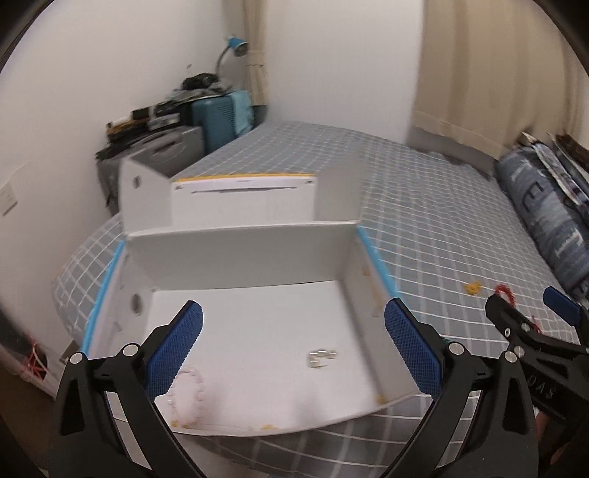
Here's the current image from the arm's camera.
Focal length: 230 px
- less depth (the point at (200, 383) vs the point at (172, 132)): point at (200, 383)
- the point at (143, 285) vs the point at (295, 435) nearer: point at (295, 435)
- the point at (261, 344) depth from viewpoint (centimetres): 29
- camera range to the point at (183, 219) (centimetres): 48
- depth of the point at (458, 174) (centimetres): 87
